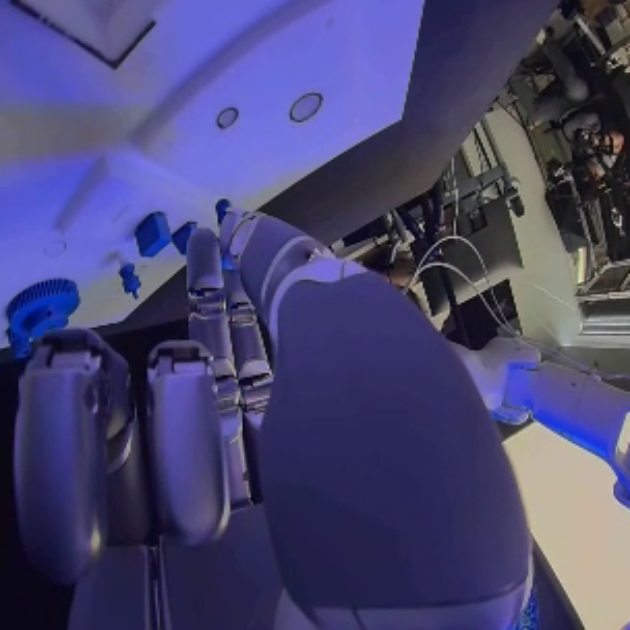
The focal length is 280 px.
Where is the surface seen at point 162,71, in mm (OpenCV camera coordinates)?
(-61, -82, 89)

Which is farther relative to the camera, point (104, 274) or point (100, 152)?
point (104, 274)

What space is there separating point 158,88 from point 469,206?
1.531 metres

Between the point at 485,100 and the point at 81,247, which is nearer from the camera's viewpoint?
the point at 81,247

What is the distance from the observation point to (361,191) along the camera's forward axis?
0.401m

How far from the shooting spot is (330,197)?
0.361 m

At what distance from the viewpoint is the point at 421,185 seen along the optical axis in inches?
21.47

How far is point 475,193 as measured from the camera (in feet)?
4.199

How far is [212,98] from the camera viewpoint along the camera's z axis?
0.367 ft

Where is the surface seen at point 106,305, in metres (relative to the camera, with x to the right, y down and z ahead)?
(-0.232, -0.011, 0.260)

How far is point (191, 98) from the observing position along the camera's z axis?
106 mm

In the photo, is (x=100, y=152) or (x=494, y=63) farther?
(x=494, y=63)

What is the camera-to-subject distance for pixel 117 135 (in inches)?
3.97

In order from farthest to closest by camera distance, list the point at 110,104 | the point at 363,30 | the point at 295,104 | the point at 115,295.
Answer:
1. the point at 115,295
2. the point at 295,104
3. the point at 363,30
4. the point at 110,104

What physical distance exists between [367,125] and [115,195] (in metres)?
0.200

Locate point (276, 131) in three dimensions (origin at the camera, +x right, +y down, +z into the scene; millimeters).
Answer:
(-23, -94, 163)

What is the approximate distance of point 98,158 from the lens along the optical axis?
0.103 meters

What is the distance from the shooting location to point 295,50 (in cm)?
11.0

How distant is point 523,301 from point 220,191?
10.266 ft

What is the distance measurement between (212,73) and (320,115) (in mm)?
88

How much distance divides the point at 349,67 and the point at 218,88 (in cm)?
8.0

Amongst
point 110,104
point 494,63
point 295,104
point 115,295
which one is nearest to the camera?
point 110,104

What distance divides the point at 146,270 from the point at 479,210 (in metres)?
1.519
